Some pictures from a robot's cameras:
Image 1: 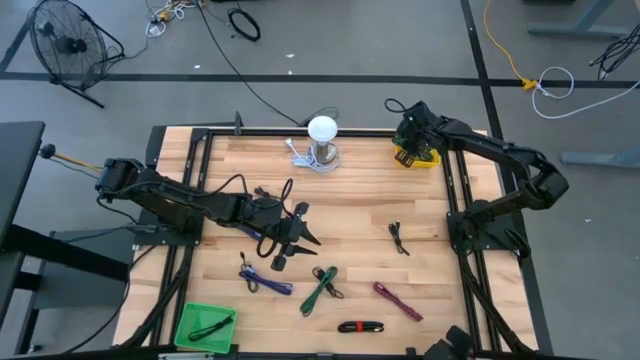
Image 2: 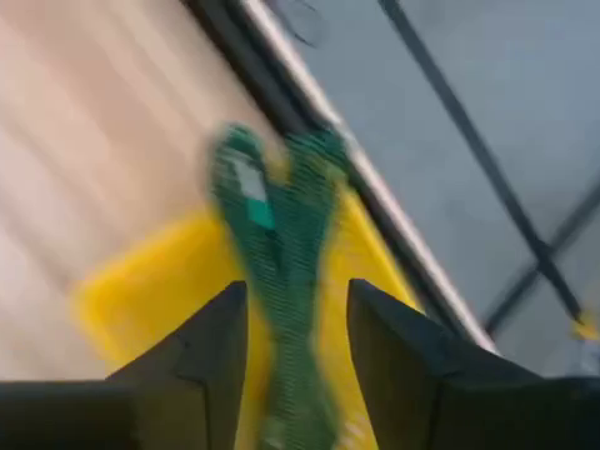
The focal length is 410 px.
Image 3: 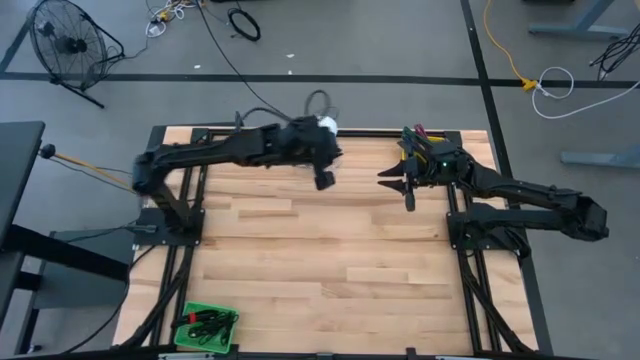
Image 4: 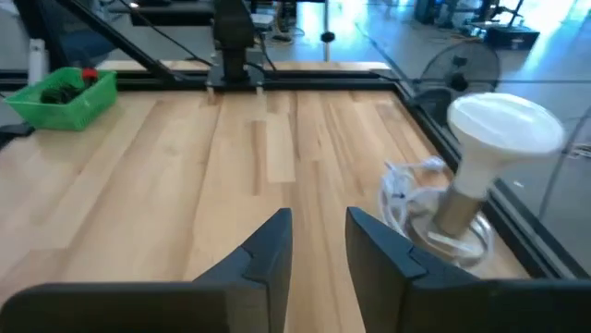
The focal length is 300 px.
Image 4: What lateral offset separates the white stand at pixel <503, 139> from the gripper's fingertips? 0.166 metres right
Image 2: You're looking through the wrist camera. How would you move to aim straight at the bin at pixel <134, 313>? 0.059 metres left, 0.029 metres down
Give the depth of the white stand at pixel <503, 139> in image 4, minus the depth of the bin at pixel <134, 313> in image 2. 0.095 metres
